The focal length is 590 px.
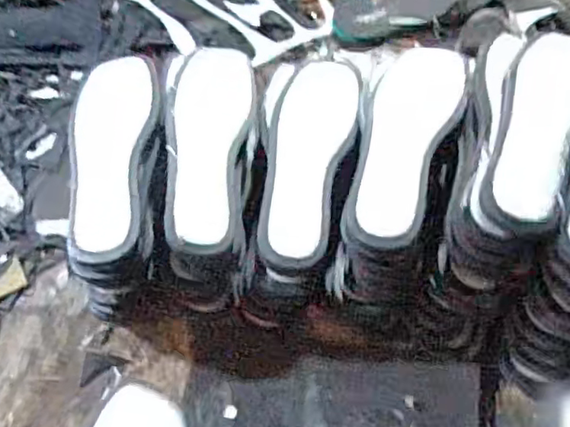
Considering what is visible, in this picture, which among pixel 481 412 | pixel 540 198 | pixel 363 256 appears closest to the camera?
pixel 540 198

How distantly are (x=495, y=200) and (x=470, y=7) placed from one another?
531 mm

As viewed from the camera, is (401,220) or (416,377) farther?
(416,377)

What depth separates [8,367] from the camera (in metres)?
0.620

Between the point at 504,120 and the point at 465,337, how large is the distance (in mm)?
227

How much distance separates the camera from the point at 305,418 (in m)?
0.578

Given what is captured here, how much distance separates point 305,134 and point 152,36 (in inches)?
15.68

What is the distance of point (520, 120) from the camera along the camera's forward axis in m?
0.502

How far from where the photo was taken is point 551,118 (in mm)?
501

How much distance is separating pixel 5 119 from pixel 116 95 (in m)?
0.294

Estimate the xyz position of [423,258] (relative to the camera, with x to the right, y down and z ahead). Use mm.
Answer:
(128, 41, 547)

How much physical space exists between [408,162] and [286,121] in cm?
14.4

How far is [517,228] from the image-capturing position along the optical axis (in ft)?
1.514

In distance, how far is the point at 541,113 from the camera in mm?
504

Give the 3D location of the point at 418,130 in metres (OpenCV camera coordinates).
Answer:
(0.121, -0.076, 0.535)

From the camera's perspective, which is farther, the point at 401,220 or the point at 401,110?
the point at 401,110

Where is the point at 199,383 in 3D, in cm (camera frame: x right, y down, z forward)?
(-8.7, 17.2, 59.7)

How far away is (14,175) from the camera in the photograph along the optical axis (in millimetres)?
752

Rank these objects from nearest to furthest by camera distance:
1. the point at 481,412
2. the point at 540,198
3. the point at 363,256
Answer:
the point at 540,198, the point at 363,256, the point at 481,412

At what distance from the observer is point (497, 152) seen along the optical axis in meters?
0.491

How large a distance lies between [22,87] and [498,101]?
24.47 inches

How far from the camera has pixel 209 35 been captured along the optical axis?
34.88 inches

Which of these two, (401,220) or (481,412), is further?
(481,412)
